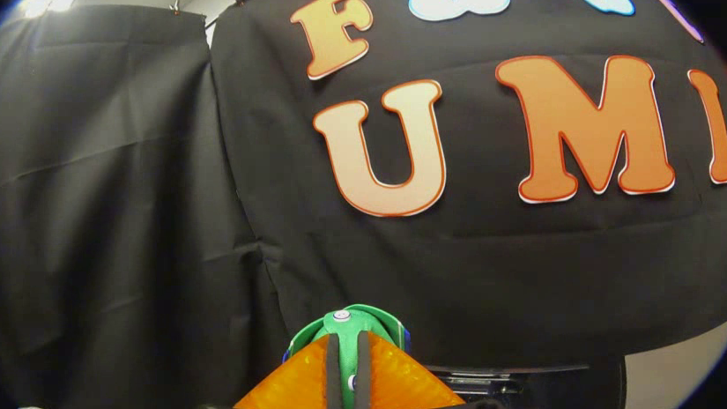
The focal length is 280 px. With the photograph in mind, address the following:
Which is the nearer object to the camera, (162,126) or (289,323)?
(162,126)

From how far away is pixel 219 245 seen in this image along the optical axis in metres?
0.67

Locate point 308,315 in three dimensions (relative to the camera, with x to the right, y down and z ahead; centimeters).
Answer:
(-16.3, 38.4, 79.0)

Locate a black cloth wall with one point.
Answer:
[146,182]

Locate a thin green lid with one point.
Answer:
(350, 322)

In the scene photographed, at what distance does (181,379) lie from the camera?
0.45 meters

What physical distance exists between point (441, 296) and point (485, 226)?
9.08 inches

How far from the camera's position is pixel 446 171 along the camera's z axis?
57.0 centimetres

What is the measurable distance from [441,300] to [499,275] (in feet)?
0.53

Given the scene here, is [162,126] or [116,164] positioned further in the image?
[162,126]

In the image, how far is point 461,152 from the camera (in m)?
0.55

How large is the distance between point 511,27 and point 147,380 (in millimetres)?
1216

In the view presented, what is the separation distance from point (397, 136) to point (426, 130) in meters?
0.07

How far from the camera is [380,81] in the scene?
58.6 centimetres

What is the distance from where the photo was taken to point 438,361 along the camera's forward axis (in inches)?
26.68

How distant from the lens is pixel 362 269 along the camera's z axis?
2.406ft

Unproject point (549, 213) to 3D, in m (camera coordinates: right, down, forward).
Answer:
(0.375, 0.018, 0.482)

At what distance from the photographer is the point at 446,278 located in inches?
24.64
